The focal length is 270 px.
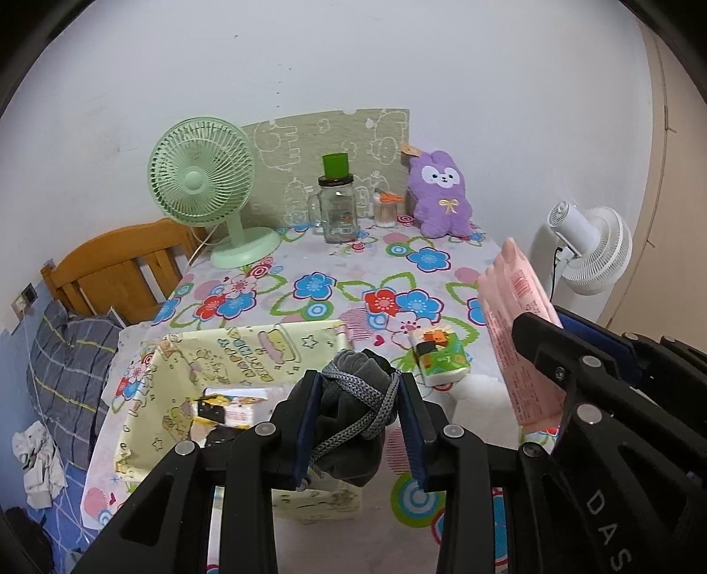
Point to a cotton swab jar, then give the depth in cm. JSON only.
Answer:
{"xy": [387, 208], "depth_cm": 59.3}

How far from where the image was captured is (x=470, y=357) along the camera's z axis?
31.6 cm

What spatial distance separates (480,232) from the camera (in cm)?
58.7

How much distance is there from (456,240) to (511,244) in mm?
474

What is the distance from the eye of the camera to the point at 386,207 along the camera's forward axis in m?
0.591

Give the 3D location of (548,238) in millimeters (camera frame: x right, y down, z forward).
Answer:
(666, -243, 748)

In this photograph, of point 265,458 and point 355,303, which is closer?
point 265,458

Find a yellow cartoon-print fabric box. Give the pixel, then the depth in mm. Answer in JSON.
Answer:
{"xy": [248, 349], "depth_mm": 250}

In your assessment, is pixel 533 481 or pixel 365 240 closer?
pixel 533 481

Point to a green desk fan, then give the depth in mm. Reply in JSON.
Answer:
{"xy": [208, 190], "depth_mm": 390}

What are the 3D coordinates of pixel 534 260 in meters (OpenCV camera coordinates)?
(0.629, -0.171, 0.801)

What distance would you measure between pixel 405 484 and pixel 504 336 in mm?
171

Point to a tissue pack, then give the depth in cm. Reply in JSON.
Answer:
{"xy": [230, 409], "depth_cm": 22.1}

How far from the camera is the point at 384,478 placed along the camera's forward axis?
21.6 centimetres

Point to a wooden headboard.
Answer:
(119, 265)

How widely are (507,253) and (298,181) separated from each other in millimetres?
609

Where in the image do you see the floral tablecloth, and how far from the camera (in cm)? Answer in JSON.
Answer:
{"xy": [336, 274], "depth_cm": 48.1}

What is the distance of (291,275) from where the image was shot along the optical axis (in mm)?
492

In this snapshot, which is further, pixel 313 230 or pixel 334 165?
pixel 313 230

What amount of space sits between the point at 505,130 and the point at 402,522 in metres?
0.836

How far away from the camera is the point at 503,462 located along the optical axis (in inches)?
2.54

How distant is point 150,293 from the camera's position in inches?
29.54

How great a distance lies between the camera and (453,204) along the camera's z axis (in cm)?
53.6
